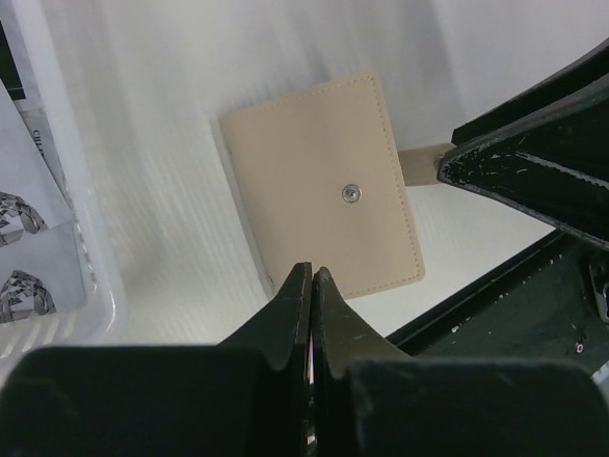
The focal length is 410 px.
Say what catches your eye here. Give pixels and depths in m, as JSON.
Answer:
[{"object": "credit cards", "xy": [2, 225], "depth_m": 0.169}]

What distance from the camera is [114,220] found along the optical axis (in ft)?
0.63

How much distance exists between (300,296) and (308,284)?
0.01 meters

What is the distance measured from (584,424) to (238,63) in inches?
8.17

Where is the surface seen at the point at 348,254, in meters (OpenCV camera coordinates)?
(0.022, 0.013, 0.199)

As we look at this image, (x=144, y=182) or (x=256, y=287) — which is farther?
(x=256, y=287)

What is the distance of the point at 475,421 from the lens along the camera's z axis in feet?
0.10

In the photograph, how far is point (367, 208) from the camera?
0.633 ft

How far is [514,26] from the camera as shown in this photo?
0.27 meters

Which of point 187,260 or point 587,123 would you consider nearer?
point 587,123

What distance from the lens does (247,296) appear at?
0.22 m

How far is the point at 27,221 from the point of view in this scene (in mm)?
172

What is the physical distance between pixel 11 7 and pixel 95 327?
0.14 metres

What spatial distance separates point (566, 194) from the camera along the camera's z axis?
16.7 cm

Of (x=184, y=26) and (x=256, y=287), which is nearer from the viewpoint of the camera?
(x=184, y=26)

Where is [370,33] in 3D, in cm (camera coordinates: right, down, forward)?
(3.8, -11.2, 23.0)

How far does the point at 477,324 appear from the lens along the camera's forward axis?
0.936ft

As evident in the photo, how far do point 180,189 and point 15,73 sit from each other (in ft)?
0.27
